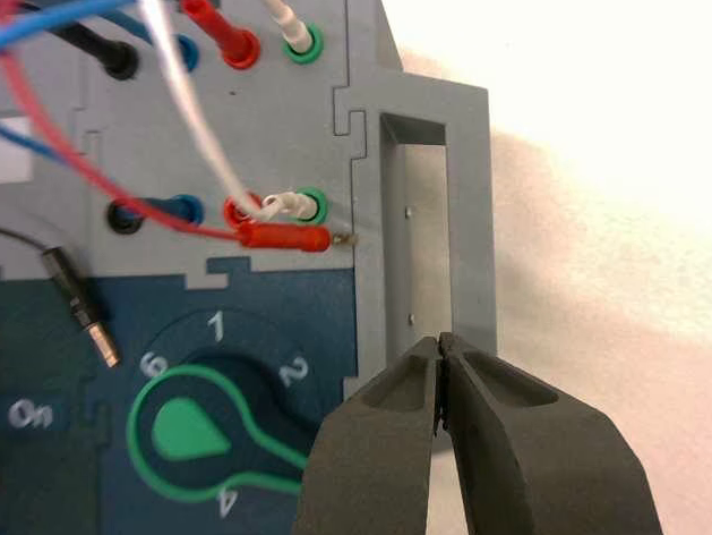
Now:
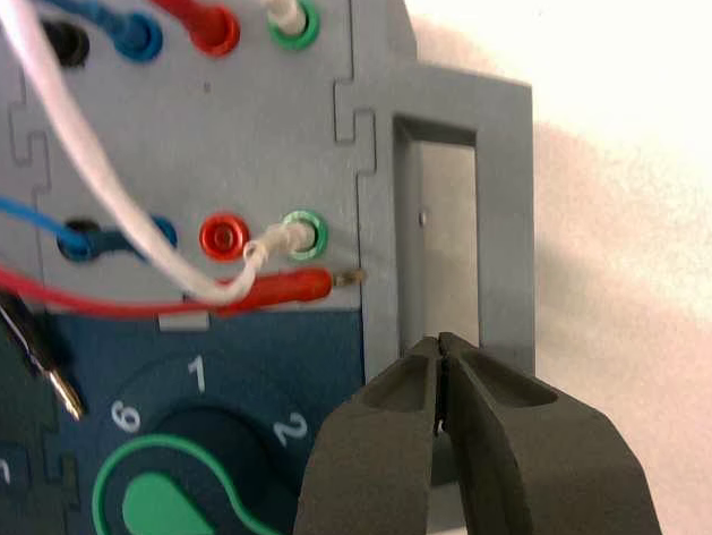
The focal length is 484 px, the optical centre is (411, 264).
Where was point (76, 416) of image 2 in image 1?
[112, 364]
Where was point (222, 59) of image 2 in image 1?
[245, 71]
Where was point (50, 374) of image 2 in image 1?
[93, 327]
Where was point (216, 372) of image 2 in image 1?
[233, 324]
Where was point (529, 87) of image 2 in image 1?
[486, 90]
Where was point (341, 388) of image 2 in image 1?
[337, 336]
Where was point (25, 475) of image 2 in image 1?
[64, 419]
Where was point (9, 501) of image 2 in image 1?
[49, 442]
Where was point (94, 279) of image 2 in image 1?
[134, 247]
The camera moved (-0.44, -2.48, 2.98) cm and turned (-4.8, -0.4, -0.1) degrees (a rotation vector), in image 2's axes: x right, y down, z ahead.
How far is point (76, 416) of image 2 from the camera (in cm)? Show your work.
Same point in image 1: (112, 364)
Lens distortion: small
With the camera's turn undone = (112, 364) rotated by (4.8, 0.4, 0.1) degrees = (121, 322)
Parallax in y = 322 - 416 = -94 px
Pixels from centre = 322 - 264 = 58 px
Depth = (focal length * move down - pixels from centre * move ahead) / parallax = (484 * (-2.48) - 58 * 2.98) / (-94) = (-1200.32 - 172.84) / (-94) = -1373.16 / (-94) = 14.6 cm
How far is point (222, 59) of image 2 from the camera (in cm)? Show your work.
Same point in image 1: (245, 71)
Lens distortion: small
With the camera's turn undone = (245, 71) rotated by (4.8, 0.4, 0.1) degrees = (243, 23)
Parallax in y = 23 - 59 = -36 px
Pixels from centre = 23 - 264 = -241 px
Depth = (focal length * move down - pixels from centre * move ahead) / parallax = (484 * (-2.48) - (-241) * 2.98) / (-36) = (-1200.32 - (-718.18)) / (-36) = -482.14 / (-36) = 13.4 cm
